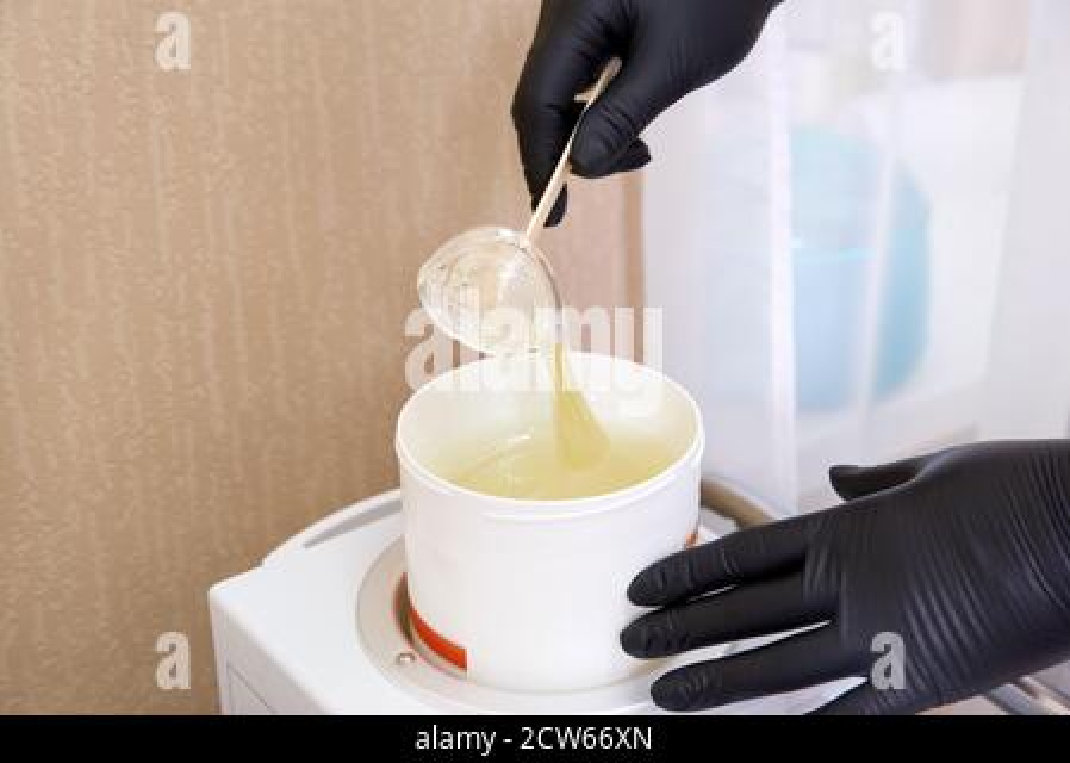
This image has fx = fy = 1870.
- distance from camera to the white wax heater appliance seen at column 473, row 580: 69 cm
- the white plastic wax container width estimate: 13 cm
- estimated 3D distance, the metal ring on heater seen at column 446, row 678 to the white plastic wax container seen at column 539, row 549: 8 cm
